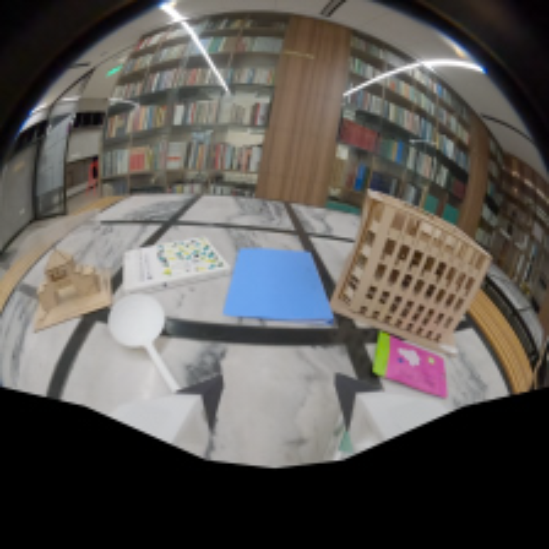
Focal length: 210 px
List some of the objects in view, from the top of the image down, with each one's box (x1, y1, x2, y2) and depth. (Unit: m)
- white book: [167, 142, 184, 169]; 1.704 m
- blue folder: [353, 164, 365, 191]; 2.082 m
- wooden building model: [331, 191, 490, 350]; 0.387 m
- white book: [123, 238, 230, 292]; 0.515 m
- blue folder: [223, 248, 333, 324]; 0.547 m
- white spoon: [108, 294, 179, 392]; 0.341 m
- pink packet: [373, 331, 449, 397]; 0.360 m

